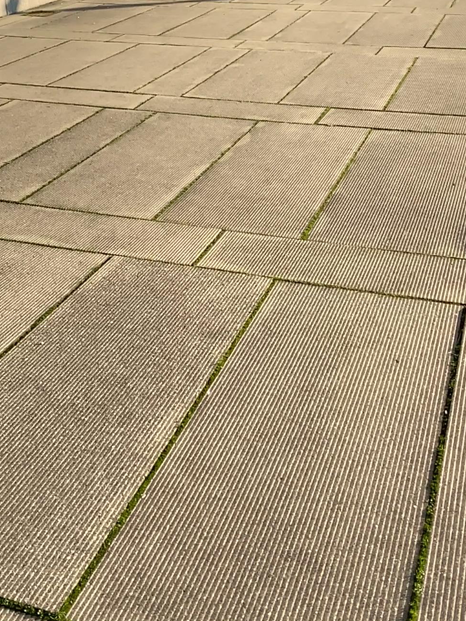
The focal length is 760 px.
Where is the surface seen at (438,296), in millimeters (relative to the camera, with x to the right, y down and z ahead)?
(794, -54, 2931)

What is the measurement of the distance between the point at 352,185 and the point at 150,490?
234cm

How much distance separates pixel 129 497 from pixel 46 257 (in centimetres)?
296

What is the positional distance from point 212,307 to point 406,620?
57.7 inches

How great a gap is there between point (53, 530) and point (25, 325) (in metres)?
1.07

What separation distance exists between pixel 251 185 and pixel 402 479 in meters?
2.23

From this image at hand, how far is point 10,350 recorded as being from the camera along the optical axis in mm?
2679

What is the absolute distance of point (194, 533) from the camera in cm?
193

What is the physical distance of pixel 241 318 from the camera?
283cm

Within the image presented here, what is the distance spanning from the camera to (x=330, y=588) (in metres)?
1.77

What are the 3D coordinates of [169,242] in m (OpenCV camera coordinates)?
(-0.29, -0.30, 3.39)

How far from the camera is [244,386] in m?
2.46

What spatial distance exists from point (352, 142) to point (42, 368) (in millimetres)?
2652

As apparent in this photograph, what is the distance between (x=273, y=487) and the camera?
6.76 ft

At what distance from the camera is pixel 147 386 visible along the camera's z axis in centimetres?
247

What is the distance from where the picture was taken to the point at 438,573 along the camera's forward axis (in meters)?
1.80

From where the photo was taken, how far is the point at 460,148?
4331mm

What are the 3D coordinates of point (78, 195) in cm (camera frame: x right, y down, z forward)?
(-79, -59, 390)
